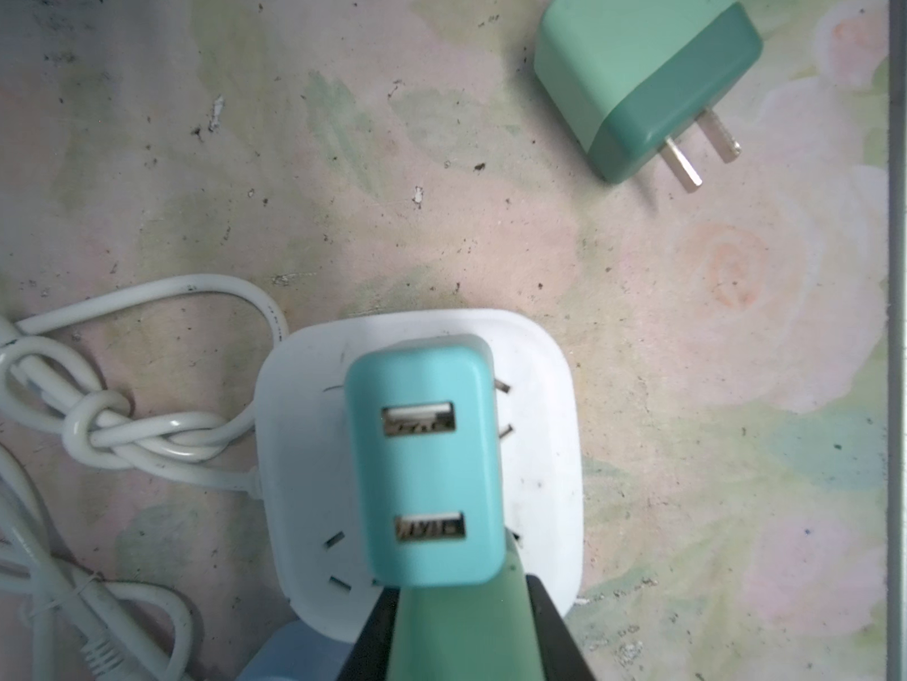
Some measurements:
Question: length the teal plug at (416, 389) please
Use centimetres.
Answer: 4.0 cm.

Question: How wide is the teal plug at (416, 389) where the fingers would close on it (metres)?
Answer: 0.025 m.

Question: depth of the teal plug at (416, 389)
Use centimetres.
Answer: 6.4 cm.

